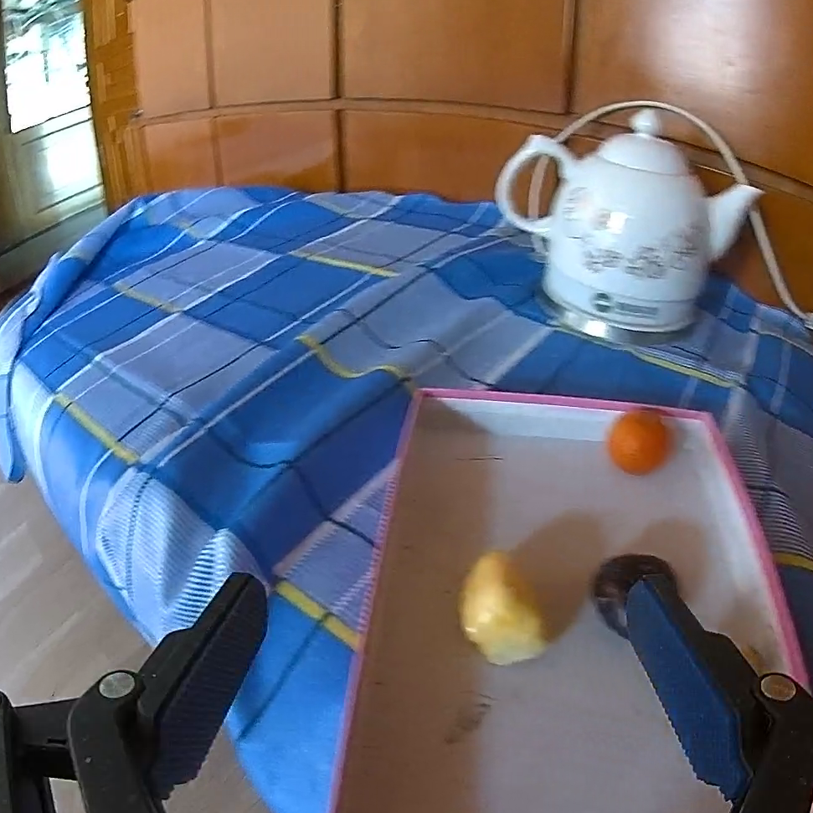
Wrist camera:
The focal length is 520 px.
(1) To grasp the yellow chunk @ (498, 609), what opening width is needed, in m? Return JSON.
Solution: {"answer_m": 0.033}
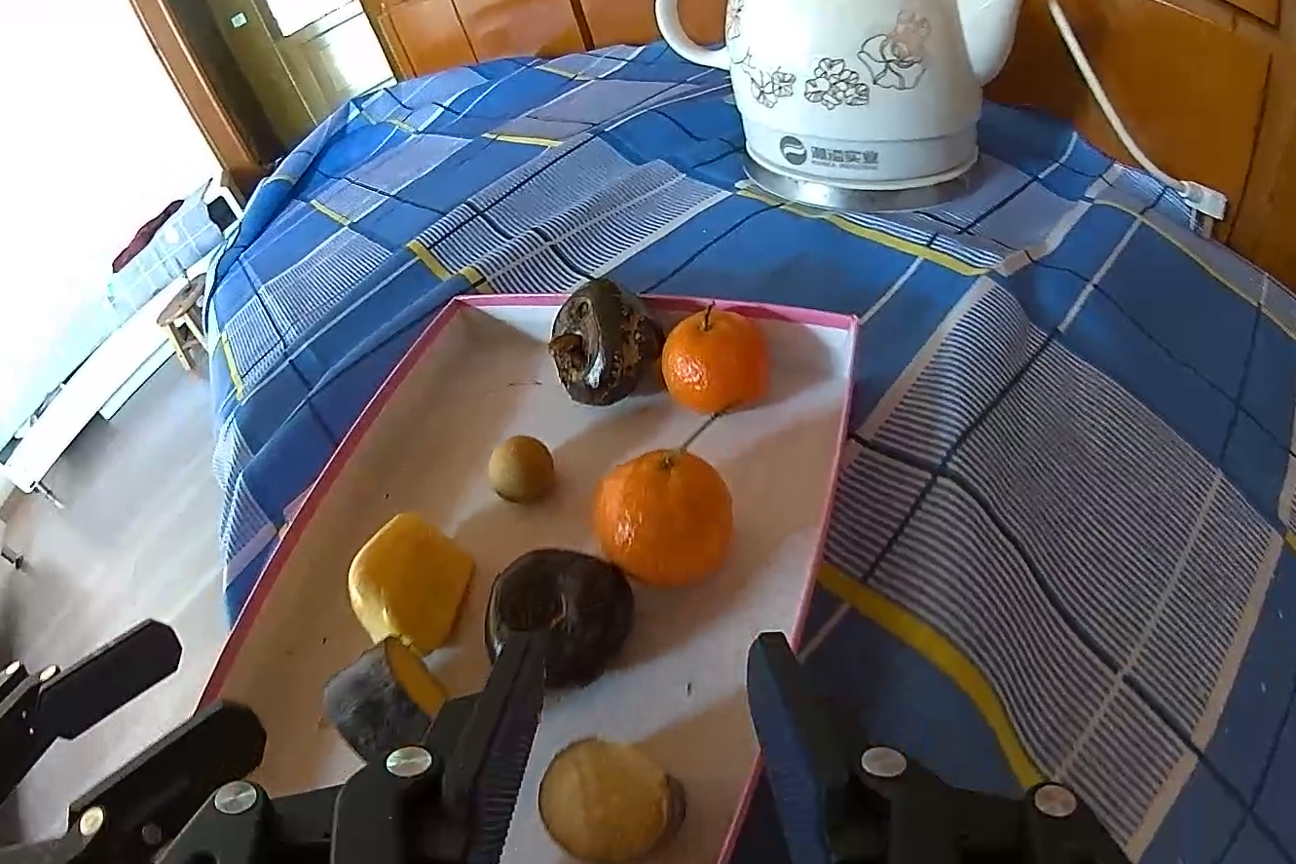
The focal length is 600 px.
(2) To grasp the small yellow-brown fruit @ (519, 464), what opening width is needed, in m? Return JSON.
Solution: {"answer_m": 0.024}
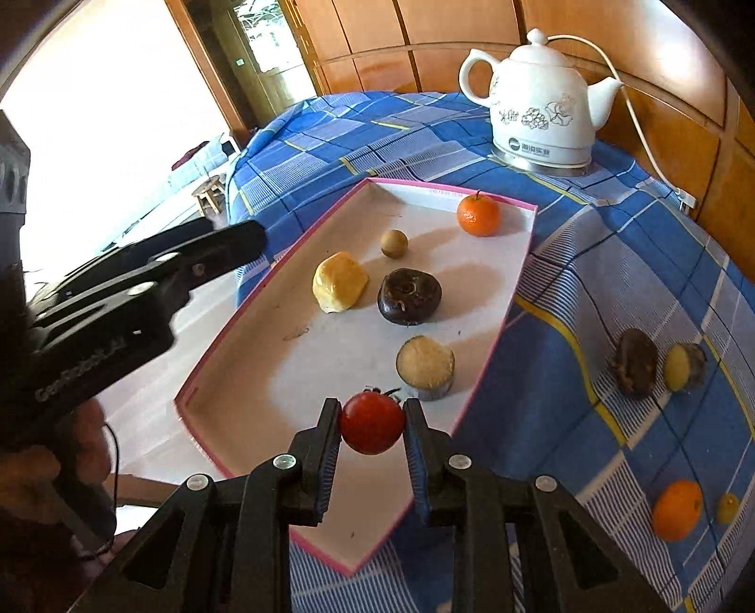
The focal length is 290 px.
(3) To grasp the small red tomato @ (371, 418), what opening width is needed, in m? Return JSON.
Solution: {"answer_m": 0.024}
